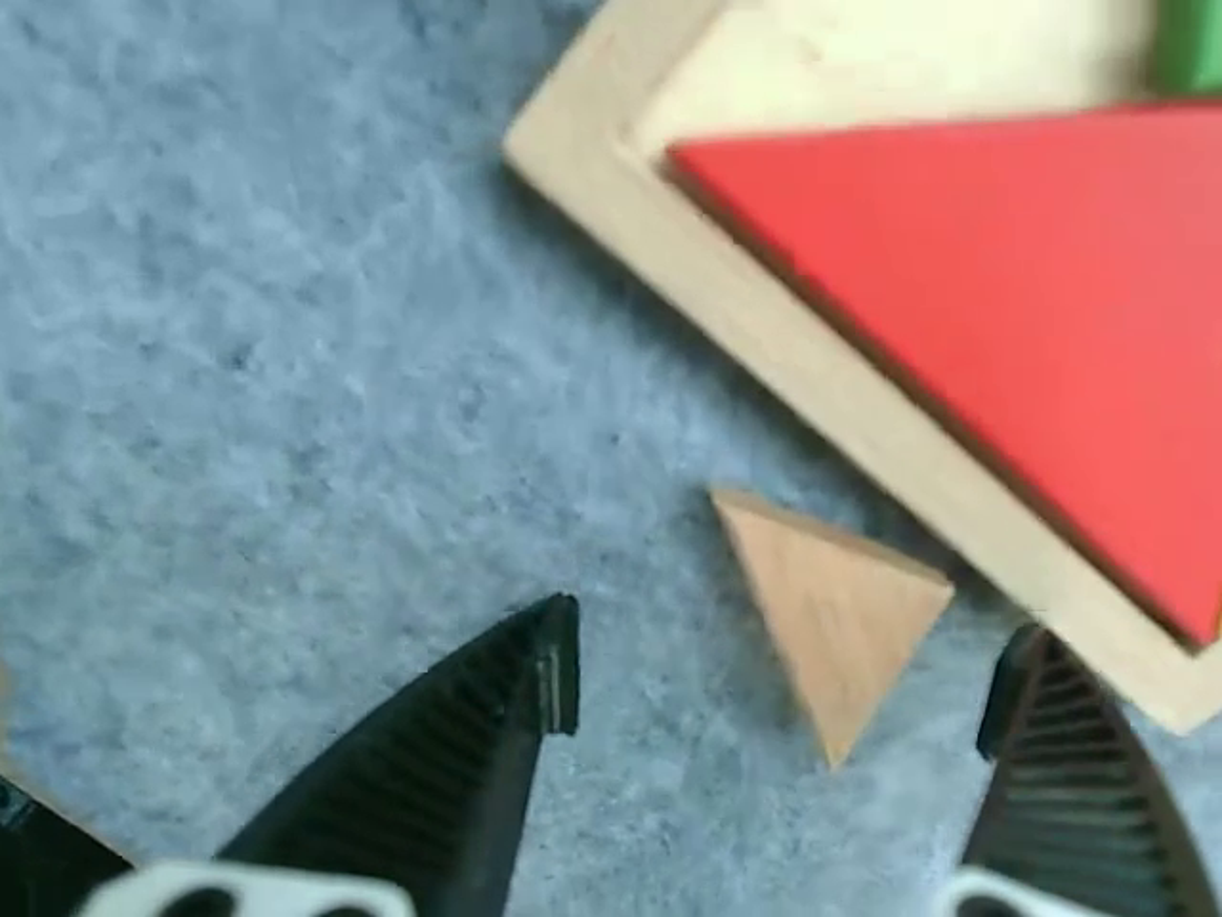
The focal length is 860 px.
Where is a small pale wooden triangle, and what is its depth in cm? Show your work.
Location: (831, 604)
Endpoints: (765, 630), (922, 563)
Size in pixels = sqrt((922 - 765)^2 + (630 - 563)^2) = 171 px
Actual size ≈ 2.2 cm
Distance = focal length * actual size / size in pixels = 860 * 2.2 / 171 = 11.1 cm
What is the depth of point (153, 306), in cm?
10.9
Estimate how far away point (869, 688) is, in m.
0.117
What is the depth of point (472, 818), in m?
0.085
